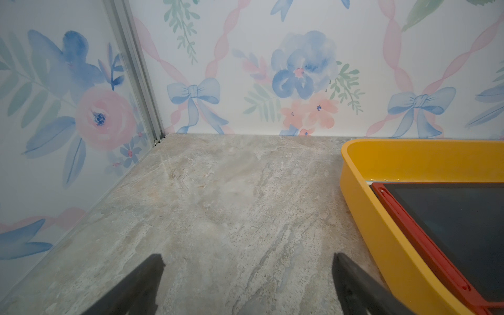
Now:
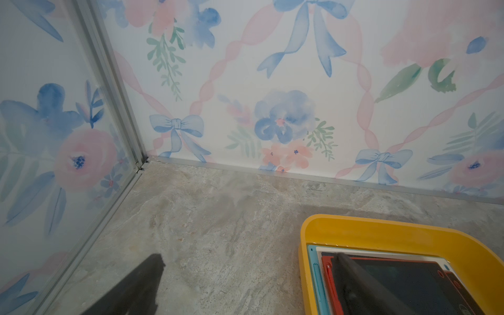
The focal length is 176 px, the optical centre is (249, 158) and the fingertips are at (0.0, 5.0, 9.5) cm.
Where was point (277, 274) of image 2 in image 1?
[318, 211]
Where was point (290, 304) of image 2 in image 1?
[341, 237]
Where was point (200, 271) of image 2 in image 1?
[226, 210]
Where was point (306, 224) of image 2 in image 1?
[346, 147]
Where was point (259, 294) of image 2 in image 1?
[299, 228]
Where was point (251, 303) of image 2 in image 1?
[291, 236]
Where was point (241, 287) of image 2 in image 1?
[277, 223]
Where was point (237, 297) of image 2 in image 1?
[273, 231]
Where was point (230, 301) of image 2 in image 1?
[265, 235]
